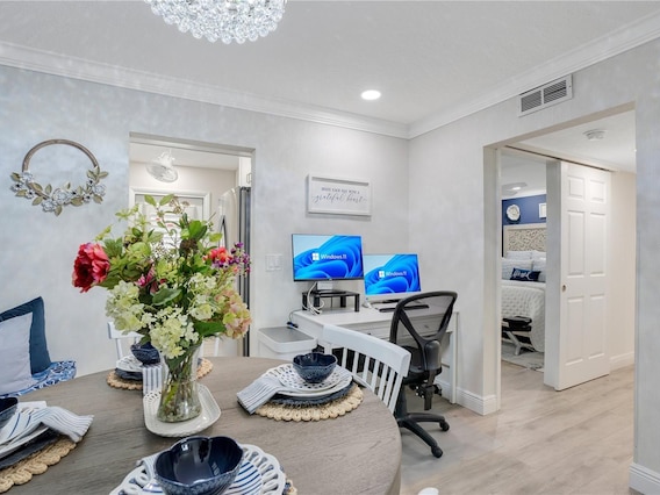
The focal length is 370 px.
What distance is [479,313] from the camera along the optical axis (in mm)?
2857

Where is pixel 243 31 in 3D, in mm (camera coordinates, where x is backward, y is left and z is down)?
(-1475, 344, -857)

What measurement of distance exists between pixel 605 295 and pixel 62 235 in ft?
15.6

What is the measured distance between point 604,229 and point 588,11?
269 centimetres

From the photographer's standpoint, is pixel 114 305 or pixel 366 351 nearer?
pixel 114 305

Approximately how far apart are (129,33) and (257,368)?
1894 mm

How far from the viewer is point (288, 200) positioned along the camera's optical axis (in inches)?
117

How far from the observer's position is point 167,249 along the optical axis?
1.01 meters

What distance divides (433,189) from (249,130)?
5.43ft

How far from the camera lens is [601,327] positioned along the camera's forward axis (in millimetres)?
3754

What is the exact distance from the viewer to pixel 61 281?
229 cm

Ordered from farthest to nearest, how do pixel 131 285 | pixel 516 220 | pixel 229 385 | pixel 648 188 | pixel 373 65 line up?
1. pixel 516 220
2. pixel 373 65
3. pixel 648 188
4. pixel 229 385
5. pixel 131 285

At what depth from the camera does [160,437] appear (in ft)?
3.09

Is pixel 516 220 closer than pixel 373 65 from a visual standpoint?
No

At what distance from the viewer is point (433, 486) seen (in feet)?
6.30

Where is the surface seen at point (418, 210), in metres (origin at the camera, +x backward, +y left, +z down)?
(-3.45, -0.83, -0.34)

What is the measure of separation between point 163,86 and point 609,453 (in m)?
3.75

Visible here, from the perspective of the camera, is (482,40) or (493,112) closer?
(482,40)

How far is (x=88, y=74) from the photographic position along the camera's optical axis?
7.66 ft

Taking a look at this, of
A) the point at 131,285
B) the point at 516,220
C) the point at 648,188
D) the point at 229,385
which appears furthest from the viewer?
the point at 516,220

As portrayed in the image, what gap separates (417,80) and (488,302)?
172 centimetres

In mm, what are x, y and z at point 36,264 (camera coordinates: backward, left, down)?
(-2231, 1765, 101)

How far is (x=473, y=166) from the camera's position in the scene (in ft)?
9.60
